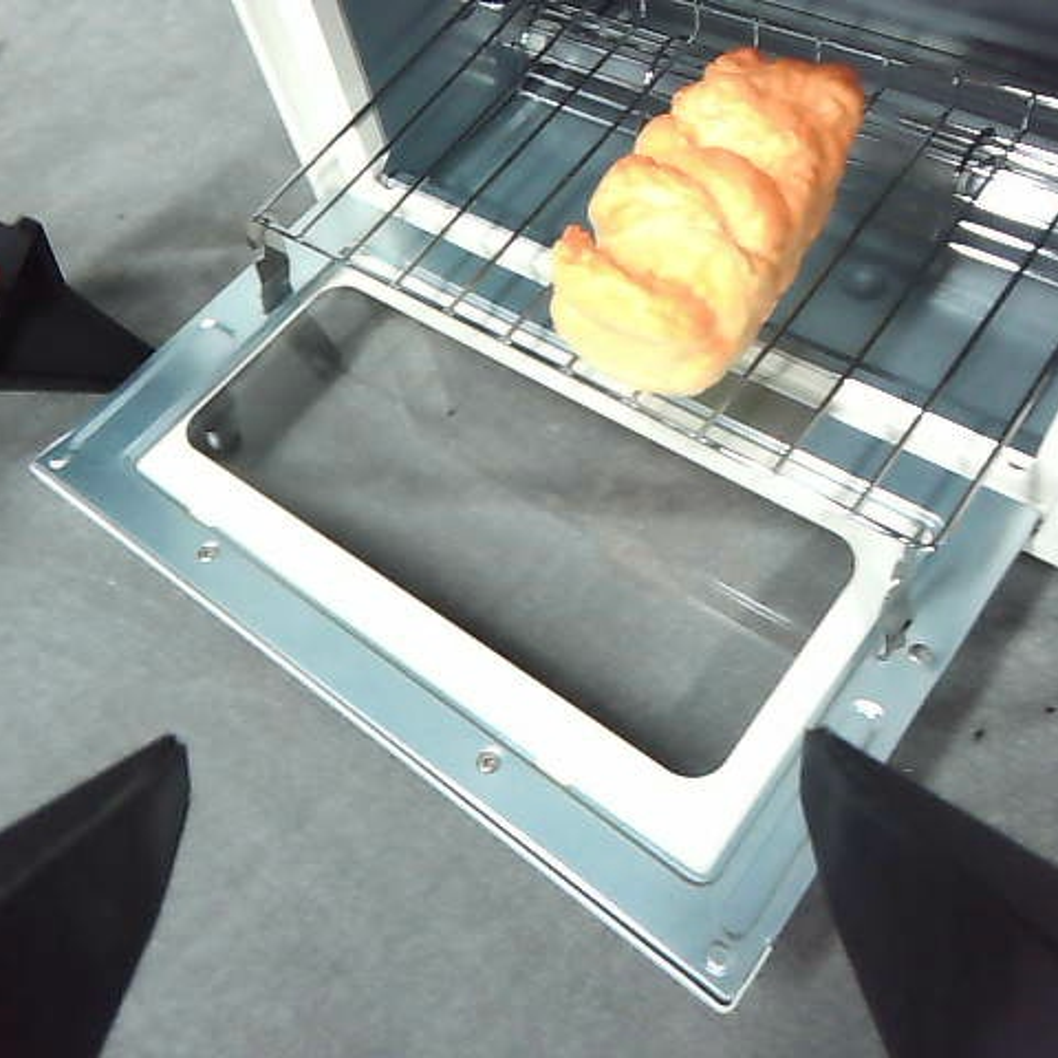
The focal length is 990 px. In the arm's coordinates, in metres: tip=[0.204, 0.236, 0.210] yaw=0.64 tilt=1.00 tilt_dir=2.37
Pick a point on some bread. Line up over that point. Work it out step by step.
Bread: at (708, 214)
Spot straight below the gripper: (648, 1018)
Gap right in the image: about 0.041 m
Gap up in the image: about 0.174 m
Image right, in the arm's axes = (cos(yaw), sin(yaw)) = (cos(0.64), sin(0.64)) = (0.802, 0.597)
Image up, in the arm's axes = (-sin(yaw), cos(yaw)) = (-0.597, 0.802)
Move = gap right * image right + gap up * image up = 0.041 * (0.802, 0.597) + 0.174 * (-0.597, 0.802) = (-0.071, 0.164) m
Target = tip + move = (0.204, 0.236) + (-0.071, 0.164) = (0.133, 0.400) m
Length of the move = sqrt((-0.071)^2 + 0.164^2) = 0.179 m
Lined up before moving (within 0.02 m)? 0.179 >= 0.02, so no
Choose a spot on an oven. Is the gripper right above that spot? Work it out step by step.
Oven: at (587, 594)
Spot straight below the gripper: (648, 1018)
Gap right in the image: about -0.010 m
Gap up in the image: about 0.129 m
Image right, in the arm's axes = (cos(yaw), sin(yaw)) = (cos(0.64), sin(0.64)) = (0.802, 0.597)
Image up, in the arm's axes = (-sin(yaw), cos(yaw)) = (-0.597, 0.802)
Move = gap right * image right + gap up * image up = -0.010 * (0.802, 0.597) + 0.129 * (-0.597, 0.802) = (-0.085, 0.097) m
Target = tip + move = (0.204, 0.236) + (-0.085, 0.097) = (0.119, 0.333) m
Length of the move = sqrt((-0.085)^2 + 0.097^2) = 0.129 m
Lined up (within 0.02 m)? 0.129 >= 0.02, so no
